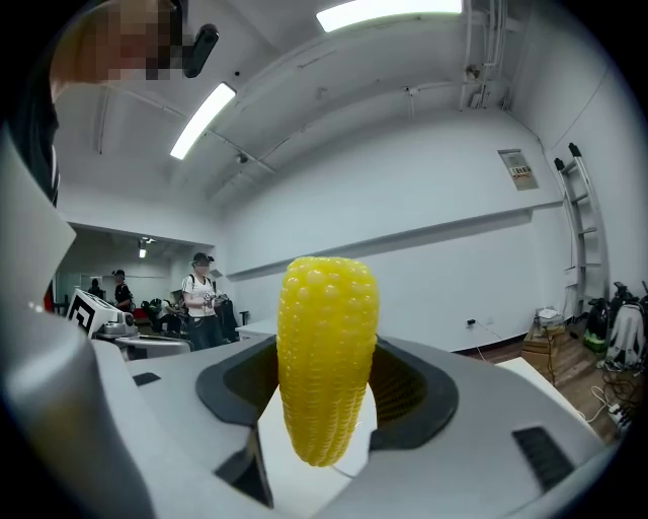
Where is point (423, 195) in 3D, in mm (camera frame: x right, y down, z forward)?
(1071, -697, 1429)

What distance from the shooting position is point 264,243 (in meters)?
2.398

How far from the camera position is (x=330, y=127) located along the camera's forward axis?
67.74 inches

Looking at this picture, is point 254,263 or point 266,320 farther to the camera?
point 254,263

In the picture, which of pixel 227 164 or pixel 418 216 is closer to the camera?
pixel 418 216

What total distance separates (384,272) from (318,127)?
209.2 centimetres

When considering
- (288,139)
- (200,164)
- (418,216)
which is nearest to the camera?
(418,216)

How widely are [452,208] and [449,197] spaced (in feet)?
0.421

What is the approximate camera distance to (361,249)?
181.0 centimetres

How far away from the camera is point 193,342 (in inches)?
45.41

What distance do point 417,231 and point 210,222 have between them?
12.169 feet

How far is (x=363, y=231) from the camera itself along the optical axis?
67.69 inches

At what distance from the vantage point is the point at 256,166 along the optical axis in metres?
2.237

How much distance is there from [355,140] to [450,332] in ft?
8.772

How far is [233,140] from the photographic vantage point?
1.795 m

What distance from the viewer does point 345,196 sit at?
1830 mm

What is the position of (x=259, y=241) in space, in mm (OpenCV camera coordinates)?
(-1106, -294, 2455)

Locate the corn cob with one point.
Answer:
(327,355)
